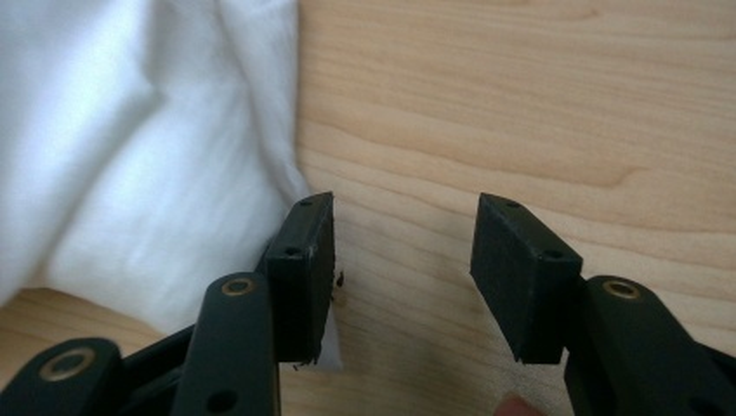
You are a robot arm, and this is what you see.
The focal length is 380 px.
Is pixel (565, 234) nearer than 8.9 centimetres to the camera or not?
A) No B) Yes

A

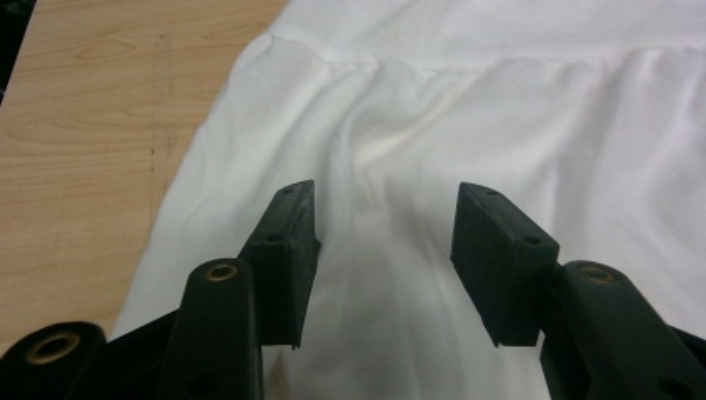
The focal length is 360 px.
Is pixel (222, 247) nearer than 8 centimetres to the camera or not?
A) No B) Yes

A

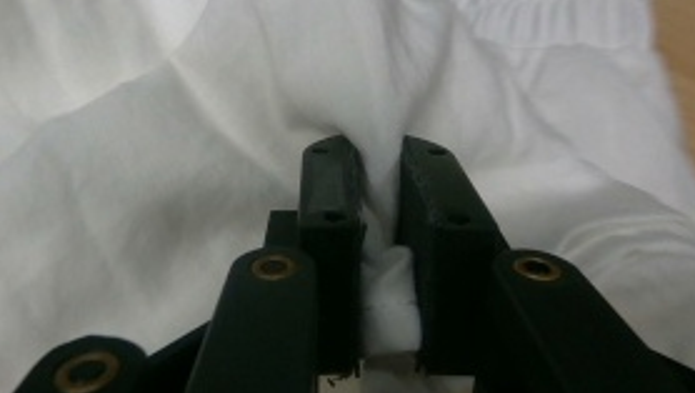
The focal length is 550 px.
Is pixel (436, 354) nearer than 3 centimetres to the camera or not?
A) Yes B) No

B

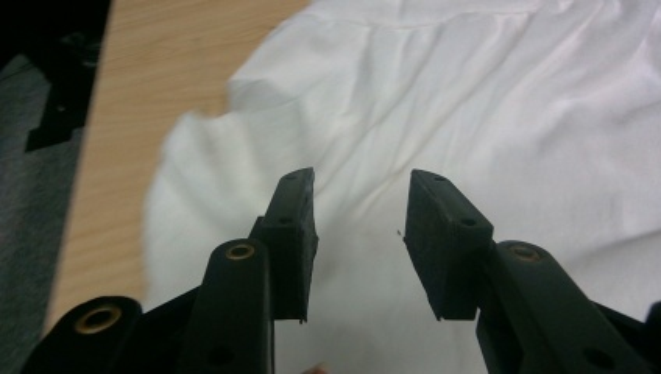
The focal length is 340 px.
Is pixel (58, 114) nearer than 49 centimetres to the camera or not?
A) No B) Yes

A

